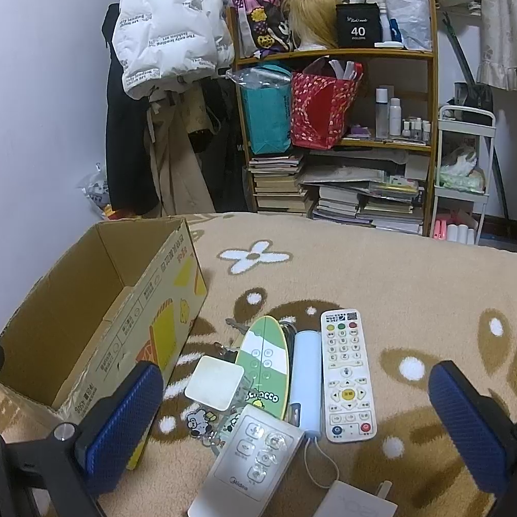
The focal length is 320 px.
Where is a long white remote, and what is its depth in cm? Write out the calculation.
Pixel: (347, 375)
Edges: (322, 376), (370, 375)
Apparent span = sqrt((370 - 322)^2 + (376 - 375)^2) = 48 px
Real span: about 4.2 cm
Distance = focal length * real span / apparent span = 320 * 4.2 / 48 = 28.0 cm
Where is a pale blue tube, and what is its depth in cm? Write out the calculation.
Pixel: (304, 377)
Edges: (290, 383), (322, 383)
Apparent span = 322 - 290 = 32 px
Real span: about 2.7 cm
Distance = focal length * real span / apparent span = 320 * 2.7 / 32 = 27.0 cm
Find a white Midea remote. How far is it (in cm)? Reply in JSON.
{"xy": [245, 472], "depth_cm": 18.6}
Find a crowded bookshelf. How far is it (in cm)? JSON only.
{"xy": [337, 147], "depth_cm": 102.6}
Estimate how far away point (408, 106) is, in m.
1.003
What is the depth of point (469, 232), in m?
1.032
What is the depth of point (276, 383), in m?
0.270
